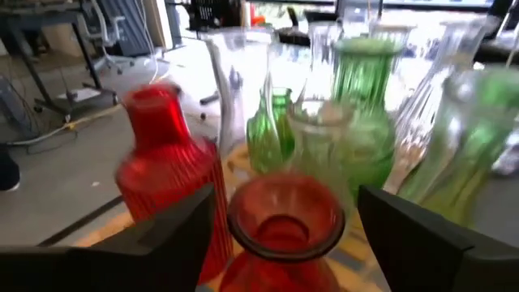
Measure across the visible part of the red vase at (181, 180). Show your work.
Real size ~ 5.6 cm
Opposite edges: (128, 208), (220, 161)
Apparent size = sqrt((220 - 128)**2 + (208 - 161)**2) = 103 px
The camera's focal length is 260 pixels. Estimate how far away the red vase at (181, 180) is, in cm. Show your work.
Distance from the camera = focal length * real size / apparent size = 260 * 5.6 / 103 = 14.1 cm
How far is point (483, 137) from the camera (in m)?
0.15
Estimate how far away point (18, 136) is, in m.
2.29
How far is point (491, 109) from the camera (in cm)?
14.2
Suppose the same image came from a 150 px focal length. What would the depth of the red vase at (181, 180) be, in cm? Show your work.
Distance from the camera = focal length * real size / apparent size = 150 * 5.6 / 103 = 8.2 cm
